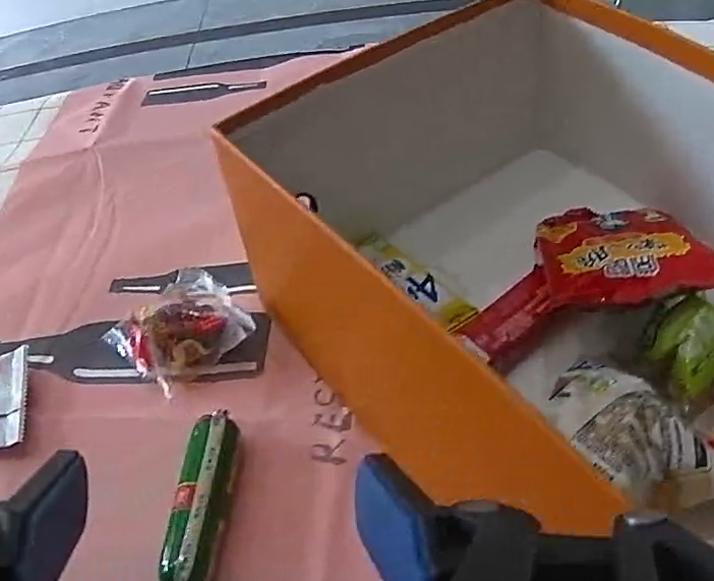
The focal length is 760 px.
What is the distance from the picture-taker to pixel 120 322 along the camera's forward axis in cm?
40.8

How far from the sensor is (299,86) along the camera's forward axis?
1.107 feet

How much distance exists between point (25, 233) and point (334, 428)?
0.267 m

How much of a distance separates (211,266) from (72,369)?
0.099 meters

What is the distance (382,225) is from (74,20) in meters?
1.594

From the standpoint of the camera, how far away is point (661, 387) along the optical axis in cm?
30.9

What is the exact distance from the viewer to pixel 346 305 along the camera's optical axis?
28.2cm

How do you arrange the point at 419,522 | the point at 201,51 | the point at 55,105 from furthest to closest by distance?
the point at 201,51, the point at 55,105, the point at 419,522

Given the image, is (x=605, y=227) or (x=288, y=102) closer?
(x=288, y=102)

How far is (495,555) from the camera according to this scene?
3.34 inches

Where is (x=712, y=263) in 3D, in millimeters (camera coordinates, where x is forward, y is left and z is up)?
(316, -160, 12)

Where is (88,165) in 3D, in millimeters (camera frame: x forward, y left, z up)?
(514, 189, 90)

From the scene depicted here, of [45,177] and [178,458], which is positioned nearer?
[178,458]

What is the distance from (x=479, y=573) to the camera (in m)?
0.080

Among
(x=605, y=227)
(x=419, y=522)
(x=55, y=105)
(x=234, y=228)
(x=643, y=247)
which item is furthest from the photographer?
(x=55, y=105)

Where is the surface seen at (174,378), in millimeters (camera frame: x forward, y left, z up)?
(365, 89, -43)

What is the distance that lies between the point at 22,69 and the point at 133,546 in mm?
1561

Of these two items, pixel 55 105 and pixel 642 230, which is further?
pixel 55 105

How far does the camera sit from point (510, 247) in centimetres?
41.1

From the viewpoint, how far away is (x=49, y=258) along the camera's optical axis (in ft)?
1.486

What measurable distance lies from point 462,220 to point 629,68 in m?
0.128

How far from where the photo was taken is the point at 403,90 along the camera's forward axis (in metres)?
0.375

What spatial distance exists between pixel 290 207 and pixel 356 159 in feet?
0.360
